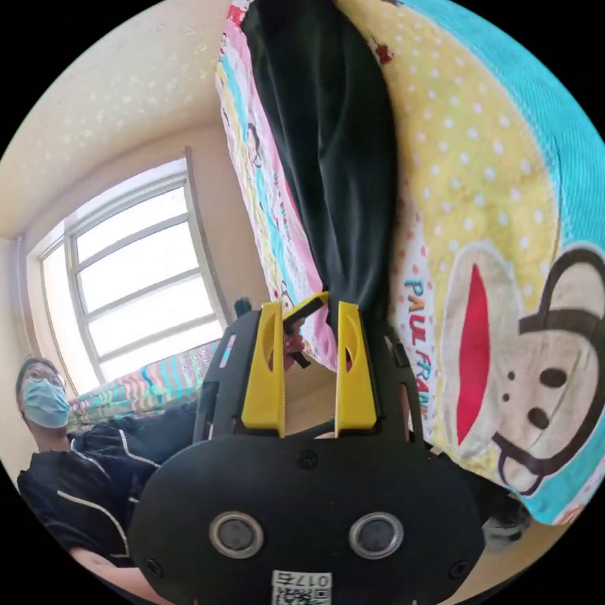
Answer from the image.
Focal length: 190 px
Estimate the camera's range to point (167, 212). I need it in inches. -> about 46.5 in
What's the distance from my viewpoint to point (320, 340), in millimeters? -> about 423 mm
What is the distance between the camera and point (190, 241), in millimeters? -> about 1233 mm
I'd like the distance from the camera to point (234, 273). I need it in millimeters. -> about 1168 mm
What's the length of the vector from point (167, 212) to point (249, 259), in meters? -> about 0.824 m
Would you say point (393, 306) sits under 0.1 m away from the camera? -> nope
